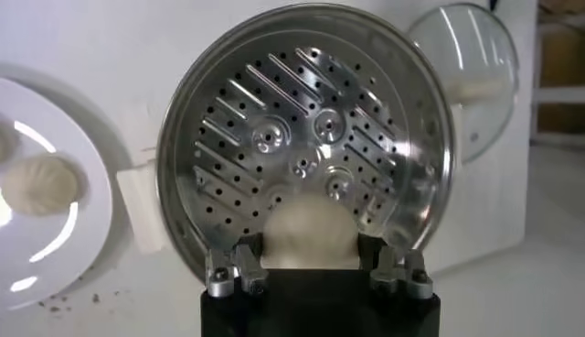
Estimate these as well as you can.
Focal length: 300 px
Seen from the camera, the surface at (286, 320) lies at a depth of 0.126 meters.
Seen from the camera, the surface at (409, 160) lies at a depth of 0.374 meters.
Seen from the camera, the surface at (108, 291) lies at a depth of 0.463 meters.
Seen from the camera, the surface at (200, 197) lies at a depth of 0.326 meters.
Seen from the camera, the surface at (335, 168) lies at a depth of 0.358 meters.
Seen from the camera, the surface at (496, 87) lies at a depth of 0.483 meters.
